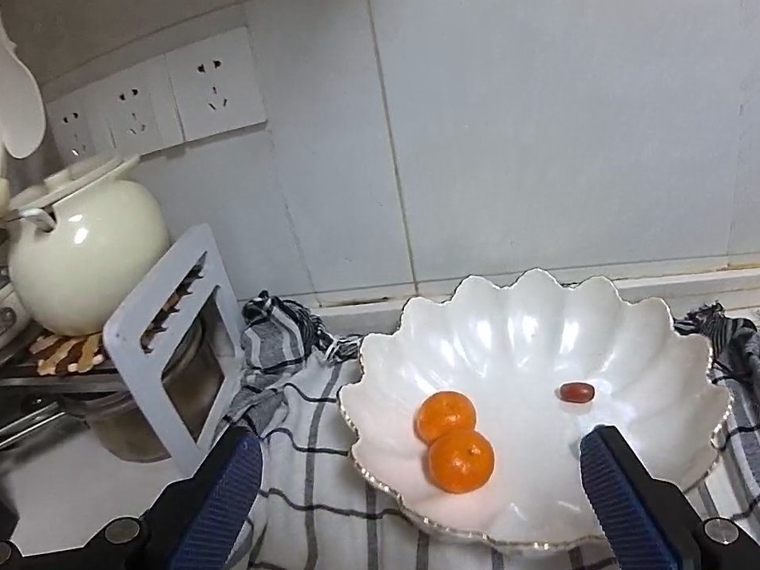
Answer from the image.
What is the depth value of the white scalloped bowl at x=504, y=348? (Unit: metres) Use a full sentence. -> Along the camera's viewing axis, the white scalloped bowl at x=504, y=348 is 0.447 metres out.
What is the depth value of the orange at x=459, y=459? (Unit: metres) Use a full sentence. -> Along the camera's viewing axis, the orange at x=459, y=459 is 0.322 metres out.
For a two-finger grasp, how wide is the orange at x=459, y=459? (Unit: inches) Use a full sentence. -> The real width of the orange at x=459, y=459 is roughly 1.9 inches.
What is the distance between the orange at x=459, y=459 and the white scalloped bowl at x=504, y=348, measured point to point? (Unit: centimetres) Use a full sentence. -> Measured point to point, the orange at x=459, y=459 and the white scalloped bowl at x=504, y=348 are 14.9 centimetres apart.
